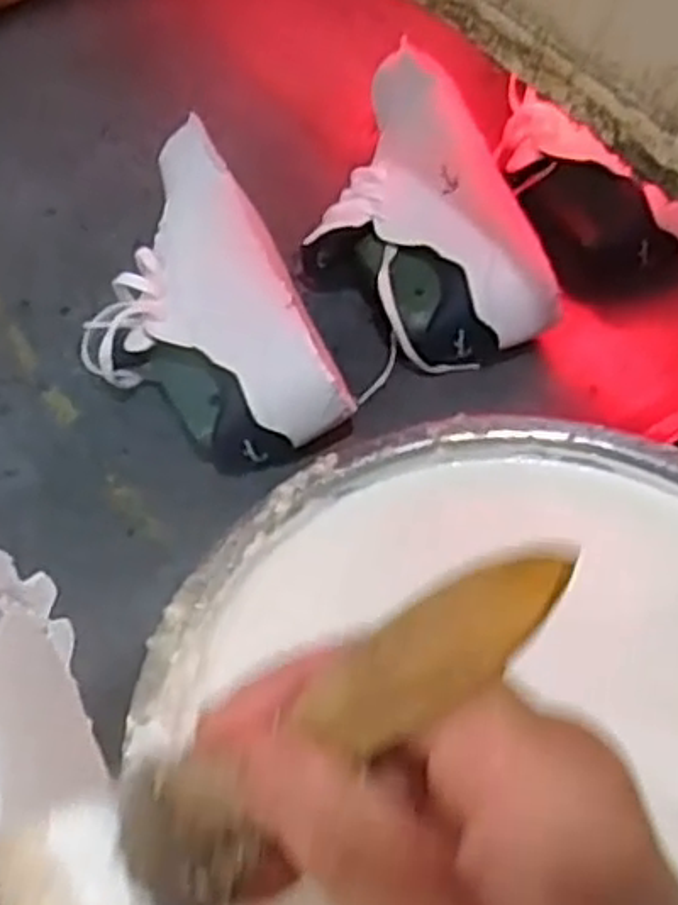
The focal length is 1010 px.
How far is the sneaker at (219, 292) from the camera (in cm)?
68.4
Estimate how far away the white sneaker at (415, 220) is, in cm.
73.4
